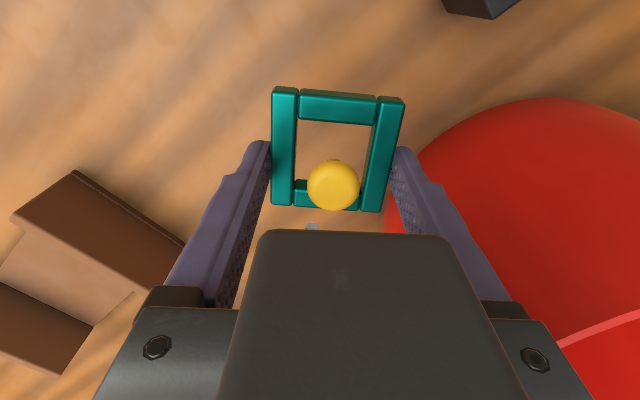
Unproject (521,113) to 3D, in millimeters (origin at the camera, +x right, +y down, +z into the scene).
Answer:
(132, -57, 208)

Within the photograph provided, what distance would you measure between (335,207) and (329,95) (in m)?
0.049

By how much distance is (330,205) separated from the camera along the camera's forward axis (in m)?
0.133

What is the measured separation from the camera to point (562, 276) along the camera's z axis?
11.7cm

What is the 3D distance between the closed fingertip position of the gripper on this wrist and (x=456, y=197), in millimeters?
79

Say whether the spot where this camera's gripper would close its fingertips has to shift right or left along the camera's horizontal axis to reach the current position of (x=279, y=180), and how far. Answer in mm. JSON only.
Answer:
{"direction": "left", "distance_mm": 26}

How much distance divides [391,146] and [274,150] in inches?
2.19

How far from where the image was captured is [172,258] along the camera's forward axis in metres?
0.285

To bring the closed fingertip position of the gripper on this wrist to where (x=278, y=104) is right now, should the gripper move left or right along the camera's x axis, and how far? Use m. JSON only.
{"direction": "left", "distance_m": 0.024}

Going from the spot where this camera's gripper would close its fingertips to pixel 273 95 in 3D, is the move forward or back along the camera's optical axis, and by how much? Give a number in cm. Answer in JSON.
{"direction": "back", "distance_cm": 2.9}

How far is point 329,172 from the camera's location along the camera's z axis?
125 millimetres

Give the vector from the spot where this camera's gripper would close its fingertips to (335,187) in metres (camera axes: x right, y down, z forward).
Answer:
(0.001, 0.017, -0.039)

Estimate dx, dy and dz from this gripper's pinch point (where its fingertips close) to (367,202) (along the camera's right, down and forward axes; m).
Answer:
(0.020, 0.023, 0.001)

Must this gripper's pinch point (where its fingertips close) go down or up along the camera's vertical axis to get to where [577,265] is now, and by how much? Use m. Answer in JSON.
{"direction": "down", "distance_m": 0.046}

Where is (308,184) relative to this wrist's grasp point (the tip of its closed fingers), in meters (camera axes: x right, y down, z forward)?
(-0.010, 0.016, -0.037)

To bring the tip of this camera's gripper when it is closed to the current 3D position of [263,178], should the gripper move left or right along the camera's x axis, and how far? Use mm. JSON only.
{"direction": "left", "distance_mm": 31}

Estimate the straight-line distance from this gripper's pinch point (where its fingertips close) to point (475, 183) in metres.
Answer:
0.085

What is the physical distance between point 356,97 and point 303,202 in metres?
0.059

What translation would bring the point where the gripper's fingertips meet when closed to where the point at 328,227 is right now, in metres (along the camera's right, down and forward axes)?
(0.002, 0.048, 0.129)

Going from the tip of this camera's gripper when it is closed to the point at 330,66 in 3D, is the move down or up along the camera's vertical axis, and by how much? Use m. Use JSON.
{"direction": "up", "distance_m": 0.070}
